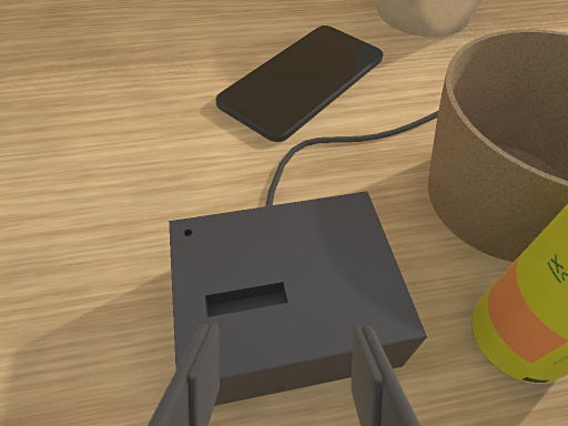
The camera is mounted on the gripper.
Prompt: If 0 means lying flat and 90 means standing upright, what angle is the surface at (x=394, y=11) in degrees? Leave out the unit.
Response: 79

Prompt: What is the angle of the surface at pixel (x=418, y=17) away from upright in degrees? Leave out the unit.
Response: 11

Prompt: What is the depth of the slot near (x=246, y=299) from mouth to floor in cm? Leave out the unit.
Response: 1.1

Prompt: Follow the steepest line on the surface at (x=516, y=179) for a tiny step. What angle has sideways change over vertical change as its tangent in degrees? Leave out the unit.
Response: 8

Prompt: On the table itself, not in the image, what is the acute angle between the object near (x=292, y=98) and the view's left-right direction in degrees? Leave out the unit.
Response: 50

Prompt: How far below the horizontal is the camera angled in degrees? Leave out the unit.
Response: 54

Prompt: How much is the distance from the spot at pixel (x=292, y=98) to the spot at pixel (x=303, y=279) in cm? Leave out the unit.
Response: 18.6

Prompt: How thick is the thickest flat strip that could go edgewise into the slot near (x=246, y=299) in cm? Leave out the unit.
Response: 1.1

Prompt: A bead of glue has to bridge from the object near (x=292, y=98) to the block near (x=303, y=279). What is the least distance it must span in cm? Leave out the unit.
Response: 9.1

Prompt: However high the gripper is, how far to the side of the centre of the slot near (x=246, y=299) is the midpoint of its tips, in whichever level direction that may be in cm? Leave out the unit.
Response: 4.6

